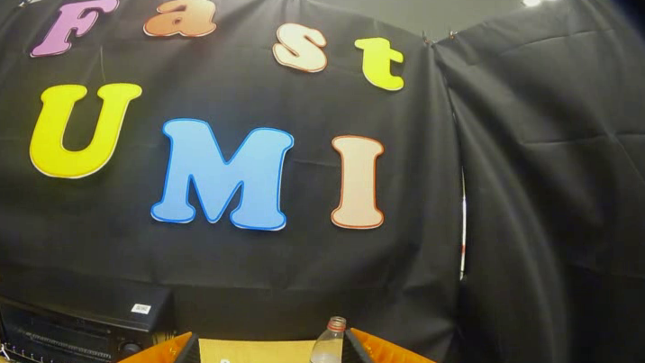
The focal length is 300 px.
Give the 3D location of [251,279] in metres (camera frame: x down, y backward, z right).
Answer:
(0.268, -0.638, -0.165)

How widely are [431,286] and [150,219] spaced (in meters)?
0.85

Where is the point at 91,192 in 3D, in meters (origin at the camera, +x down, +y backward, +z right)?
(0.011, -0.518, -0.538)

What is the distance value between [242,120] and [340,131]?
0.893ft

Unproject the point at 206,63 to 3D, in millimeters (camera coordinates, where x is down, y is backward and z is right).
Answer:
(-382, -688, -297)

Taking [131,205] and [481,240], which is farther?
[481,240]

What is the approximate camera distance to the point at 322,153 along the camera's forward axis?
2.526ft

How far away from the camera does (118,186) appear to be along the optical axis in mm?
548

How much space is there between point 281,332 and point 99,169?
0.67 meters

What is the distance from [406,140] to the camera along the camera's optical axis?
902 millimetres

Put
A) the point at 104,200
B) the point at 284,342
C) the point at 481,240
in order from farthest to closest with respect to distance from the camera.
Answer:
the point at 481,240, the point at 284,342, the point at 104,200

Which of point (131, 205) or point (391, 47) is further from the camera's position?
point (391, 47)

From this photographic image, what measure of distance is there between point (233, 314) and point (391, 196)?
572 millimetres

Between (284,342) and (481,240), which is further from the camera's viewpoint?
(481,240)

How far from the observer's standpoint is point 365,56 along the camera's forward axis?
0.92 meters

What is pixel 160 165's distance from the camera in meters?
0.60

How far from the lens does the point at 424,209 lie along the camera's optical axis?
2.889 ft

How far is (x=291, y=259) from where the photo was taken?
68.6cm

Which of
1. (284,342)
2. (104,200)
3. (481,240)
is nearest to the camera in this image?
(104,200)

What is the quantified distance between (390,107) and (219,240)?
2.288ft

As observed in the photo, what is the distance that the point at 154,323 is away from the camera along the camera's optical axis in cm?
33.2

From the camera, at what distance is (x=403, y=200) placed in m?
0.85

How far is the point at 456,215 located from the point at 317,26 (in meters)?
0.86
